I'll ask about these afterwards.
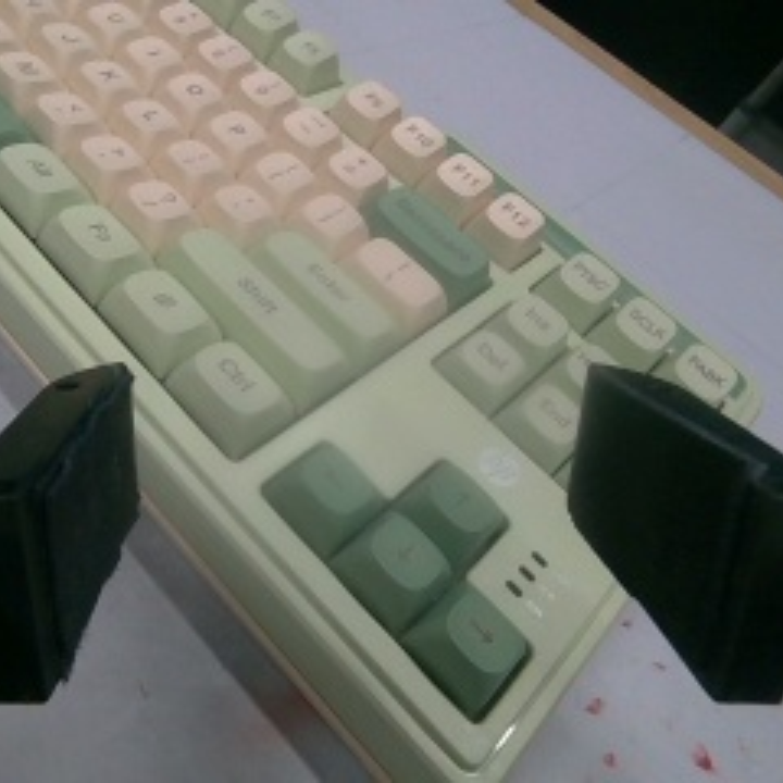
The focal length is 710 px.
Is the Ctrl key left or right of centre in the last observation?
left

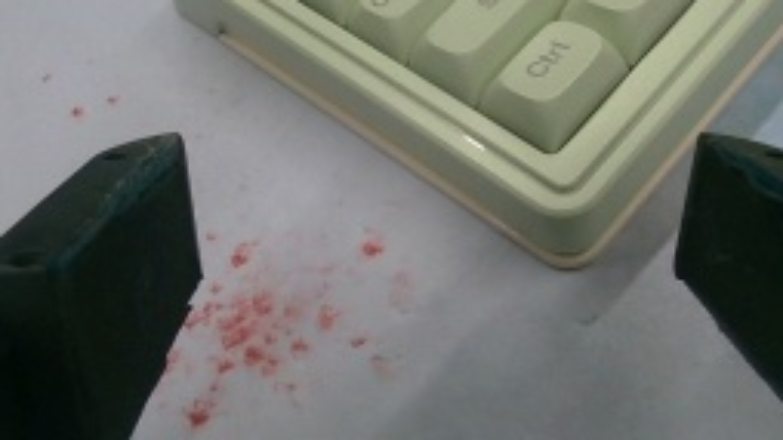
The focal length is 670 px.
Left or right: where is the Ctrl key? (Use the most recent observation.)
right

